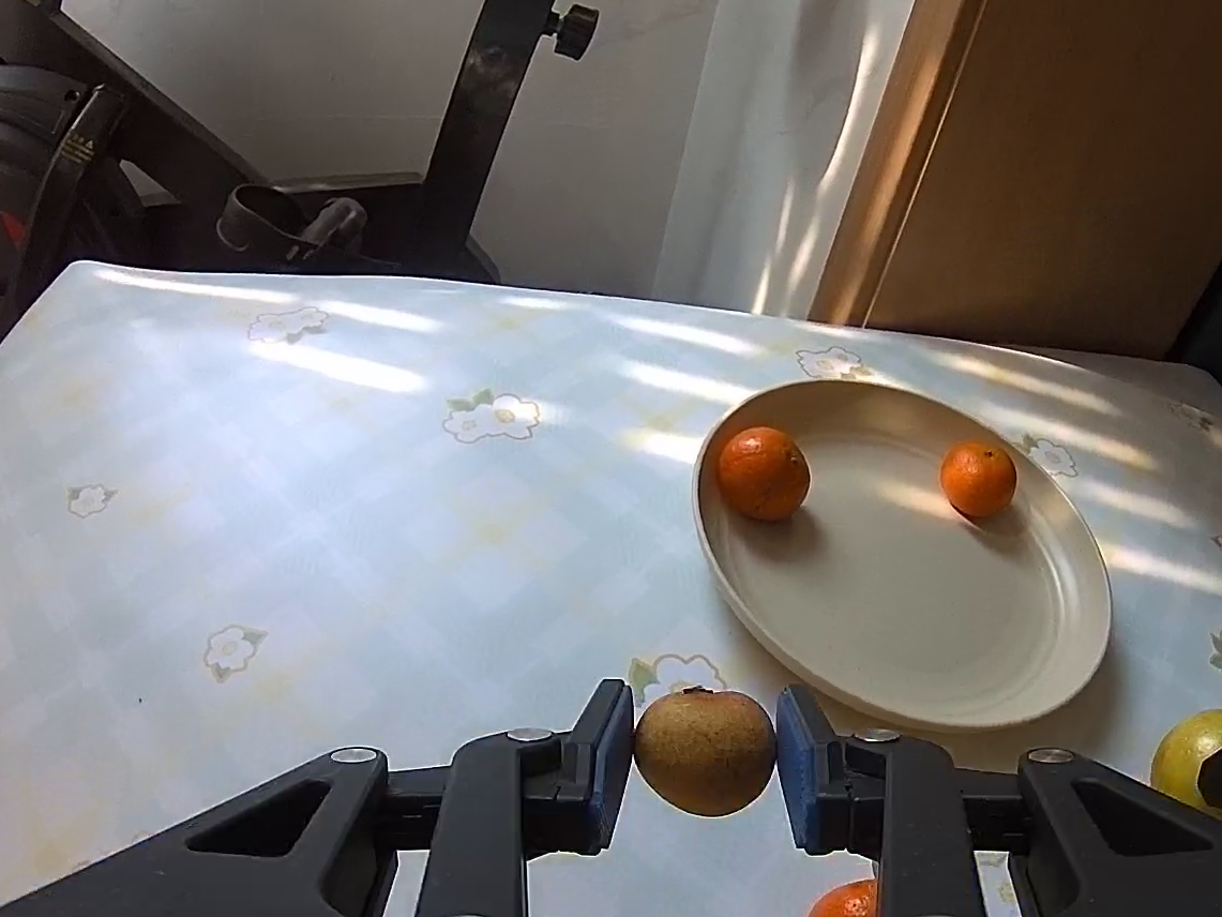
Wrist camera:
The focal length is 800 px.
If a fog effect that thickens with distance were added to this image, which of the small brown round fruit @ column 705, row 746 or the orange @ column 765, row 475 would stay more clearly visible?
the small brown round fruit
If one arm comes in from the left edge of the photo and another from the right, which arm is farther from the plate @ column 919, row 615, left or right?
left
